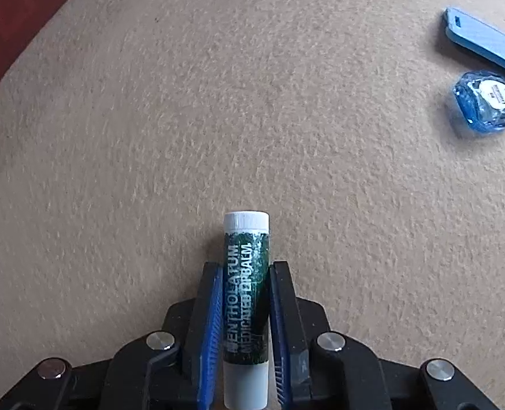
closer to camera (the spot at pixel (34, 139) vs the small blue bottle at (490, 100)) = the small blue bottle at (490, 100)
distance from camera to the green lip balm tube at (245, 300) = 111mm
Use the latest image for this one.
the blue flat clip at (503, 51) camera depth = 139mm
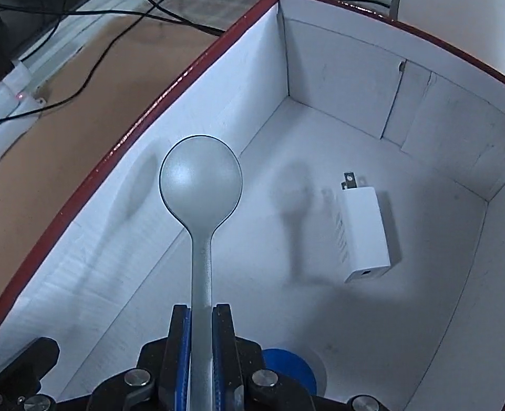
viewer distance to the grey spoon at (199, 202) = 137mm
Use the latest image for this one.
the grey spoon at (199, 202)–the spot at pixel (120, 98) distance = 208mm
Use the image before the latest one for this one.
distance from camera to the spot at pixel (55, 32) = 162mm
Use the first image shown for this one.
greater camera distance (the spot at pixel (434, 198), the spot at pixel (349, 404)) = the spot at pixel (434, 198)
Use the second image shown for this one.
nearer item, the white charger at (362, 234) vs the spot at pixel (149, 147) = the spot at pixel (149, 147)
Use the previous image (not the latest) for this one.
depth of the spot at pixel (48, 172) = 144mm
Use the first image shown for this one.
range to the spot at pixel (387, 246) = 134mm
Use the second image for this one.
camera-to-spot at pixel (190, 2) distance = 359mm
